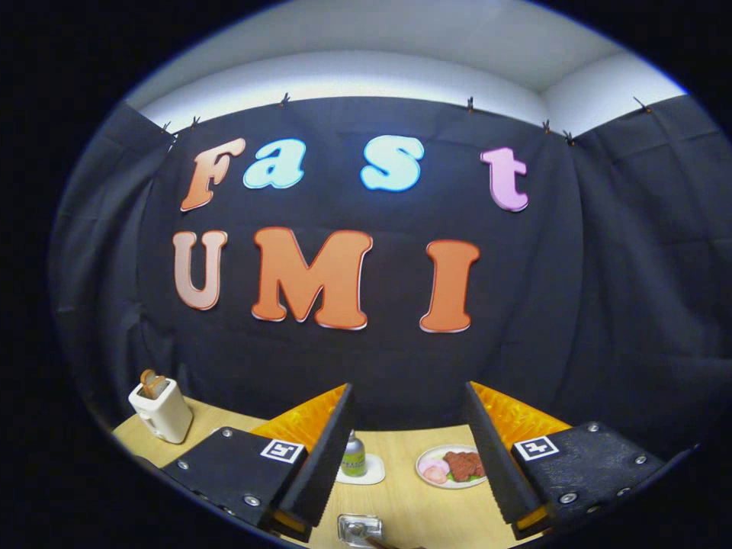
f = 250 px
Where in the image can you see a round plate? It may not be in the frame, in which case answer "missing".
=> (425,460)
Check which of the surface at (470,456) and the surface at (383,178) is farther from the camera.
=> The surface at (383,178).
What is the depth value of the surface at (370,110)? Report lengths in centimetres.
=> Roughly 74 centimetres.
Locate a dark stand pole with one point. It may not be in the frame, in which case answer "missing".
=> missing
